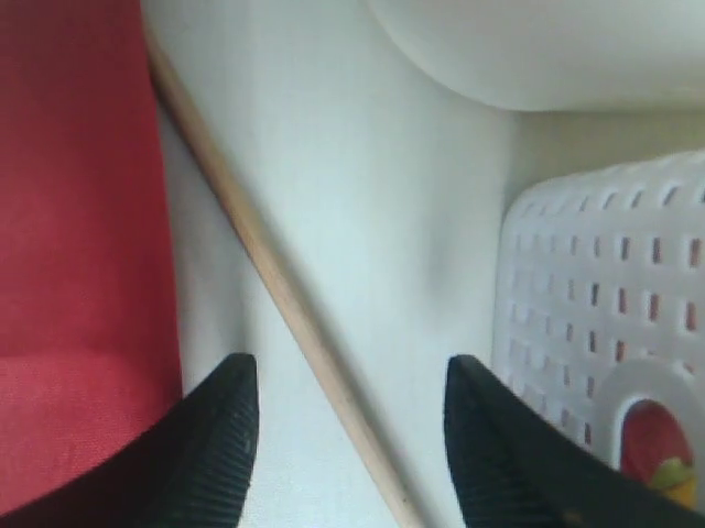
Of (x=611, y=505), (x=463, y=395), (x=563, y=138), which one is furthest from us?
(x=563, y=138)

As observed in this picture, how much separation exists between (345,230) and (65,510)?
86mm

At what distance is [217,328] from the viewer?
0.13 meters

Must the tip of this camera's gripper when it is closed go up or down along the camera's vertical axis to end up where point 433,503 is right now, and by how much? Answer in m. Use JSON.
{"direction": "down", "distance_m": 0.037}

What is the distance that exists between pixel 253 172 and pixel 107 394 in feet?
0.19

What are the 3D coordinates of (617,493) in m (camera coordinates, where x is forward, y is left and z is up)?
(0.068, -0.033, -0.031)

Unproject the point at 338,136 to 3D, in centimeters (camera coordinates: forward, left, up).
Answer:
(13.3, 0.3, 2.6)

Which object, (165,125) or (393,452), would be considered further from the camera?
(393,452)

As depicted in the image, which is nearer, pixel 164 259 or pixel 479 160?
pixel 164 259

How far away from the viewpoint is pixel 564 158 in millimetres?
147

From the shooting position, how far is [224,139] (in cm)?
12.6

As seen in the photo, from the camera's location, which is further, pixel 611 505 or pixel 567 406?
pixel 567 406

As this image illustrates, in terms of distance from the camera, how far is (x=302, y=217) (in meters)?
0.13

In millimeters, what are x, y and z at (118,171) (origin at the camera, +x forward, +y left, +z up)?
(113, 48, 15)

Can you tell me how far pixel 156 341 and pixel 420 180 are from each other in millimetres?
74

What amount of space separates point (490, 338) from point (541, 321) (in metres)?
0.03

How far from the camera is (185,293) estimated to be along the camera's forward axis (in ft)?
0.41

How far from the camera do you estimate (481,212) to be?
0.471 ft

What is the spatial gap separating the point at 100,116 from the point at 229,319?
2.07 inches

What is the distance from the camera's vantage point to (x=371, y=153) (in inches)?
5.34

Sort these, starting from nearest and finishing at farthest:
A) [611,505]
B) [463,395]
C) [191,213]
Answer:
1. [611,505]
2. [463,395]
3. [191,213]

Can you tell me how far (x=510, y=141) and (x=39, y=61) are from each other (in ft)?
0.36

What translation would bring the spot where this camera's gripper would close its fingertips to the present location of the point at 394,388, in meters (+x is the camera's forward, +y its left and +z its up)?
(0.022, -0.010, -0.004)

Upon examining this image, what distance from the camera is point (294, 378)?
0.14 m

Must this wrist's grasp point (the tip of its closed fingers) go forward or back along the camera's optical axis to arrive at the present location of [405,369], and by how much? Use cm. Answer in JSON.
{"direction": "forward", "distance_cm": 2.3}

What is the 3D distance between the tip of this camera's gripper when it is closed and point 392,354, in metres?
0.02

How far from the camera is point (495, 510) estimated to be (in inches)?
3.45
